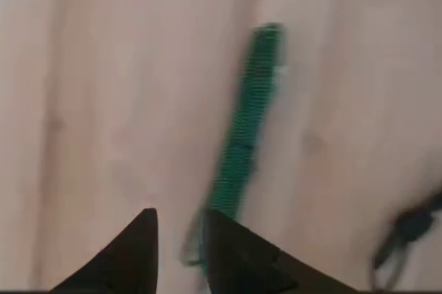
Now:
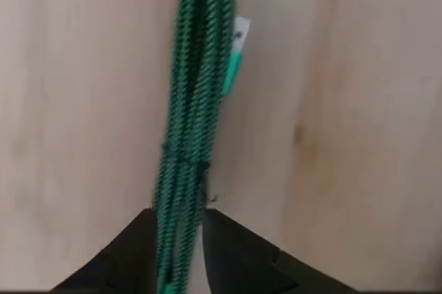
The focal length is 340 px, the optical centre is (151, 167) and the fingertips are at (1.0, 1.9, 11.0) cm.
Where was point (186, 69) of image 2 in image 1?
[242, 94]
